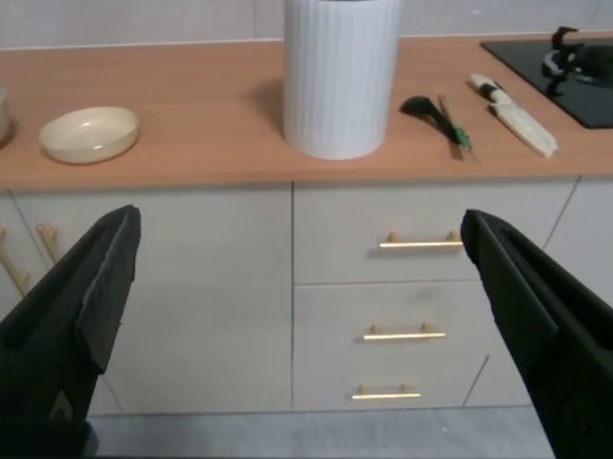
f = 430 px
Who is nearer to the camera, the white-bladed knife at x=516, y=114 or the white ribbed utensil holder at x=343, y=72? The white ribbed utensil holder.
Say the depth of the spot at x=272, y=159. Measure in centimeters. 55.3 cm.
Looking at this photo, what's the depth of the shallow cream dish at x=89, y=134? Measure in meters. 0.603 m.
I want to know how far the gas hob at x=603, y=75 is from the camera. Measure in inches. 30.6 in.
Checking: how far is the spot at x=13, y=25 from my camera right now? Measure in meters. 0.923 m.
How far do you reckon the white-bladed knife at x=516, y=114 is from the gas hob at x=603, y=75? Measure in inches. 10.0 in.
